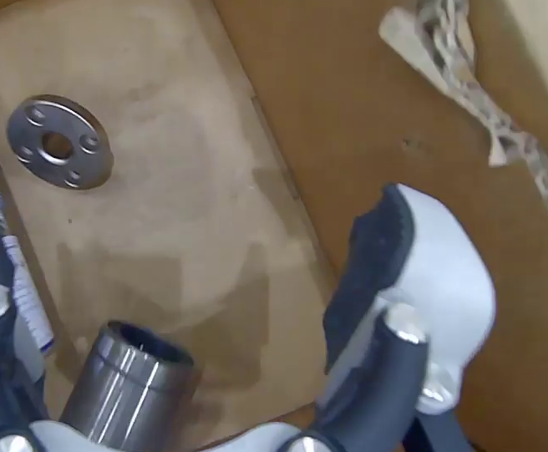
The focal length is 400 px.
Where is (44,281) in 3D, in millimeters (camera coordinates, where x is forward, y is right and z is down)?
(211, -132, 34)

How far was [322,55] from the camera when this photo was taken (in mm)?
153

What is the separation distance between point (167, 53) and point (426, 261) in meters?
0.202

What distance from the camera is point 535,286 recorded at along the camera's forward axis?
0.113m

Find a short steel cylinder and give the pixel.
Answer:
(129, 381)

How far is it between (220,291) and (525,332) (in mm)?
149

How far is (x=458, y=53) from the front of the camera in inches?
3.92

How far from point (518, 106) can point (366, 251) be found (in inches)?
1.85

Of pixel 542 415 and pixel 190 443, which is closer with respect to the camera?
pixel 542 415

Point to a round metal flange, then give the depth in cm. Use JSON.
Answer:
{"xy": [60, 144], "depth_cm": 19.4}

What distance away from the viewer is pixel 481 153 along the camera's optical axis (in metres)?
0.109

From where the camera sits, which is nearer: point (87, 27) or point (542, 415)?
point (542, 415)

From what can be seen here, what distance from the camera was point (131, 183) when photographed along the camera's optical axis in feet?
0.731

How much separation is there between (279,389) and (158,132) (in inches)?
6.53

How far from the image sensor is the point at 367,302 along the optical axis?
92mm

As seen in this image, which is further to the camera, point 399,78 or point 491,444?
point 491,444

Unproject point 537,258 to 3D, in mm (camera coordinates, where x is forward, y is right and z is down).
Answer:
(108, 63, 8)

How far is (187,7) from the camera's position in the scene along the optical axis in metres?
0.230

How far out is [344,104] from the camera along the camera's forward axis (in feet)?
0.512
